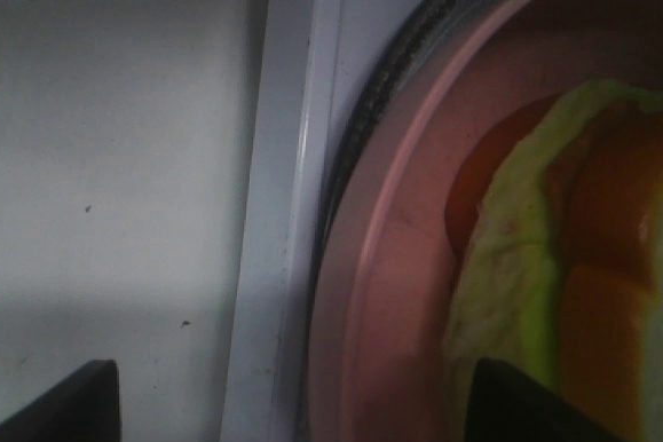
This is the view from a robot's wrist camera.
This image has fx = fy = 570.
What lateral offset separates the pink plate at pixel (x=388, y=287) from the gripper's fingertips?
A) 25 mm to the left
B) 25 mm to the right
B)
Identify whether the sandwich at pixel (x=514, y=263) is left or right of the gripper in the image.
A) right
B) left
A)
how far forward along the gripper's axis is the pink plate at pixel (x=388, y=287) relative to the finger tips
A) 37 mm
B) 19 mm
A)
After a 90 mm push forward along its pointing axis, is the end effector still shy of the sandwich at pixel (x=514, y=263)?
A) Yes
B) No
B)
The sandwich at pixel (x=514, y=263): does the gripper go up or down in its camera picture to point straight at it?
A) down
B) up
B)
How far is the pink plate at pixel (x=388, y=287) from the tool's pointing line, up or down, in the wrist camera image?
9 mm up
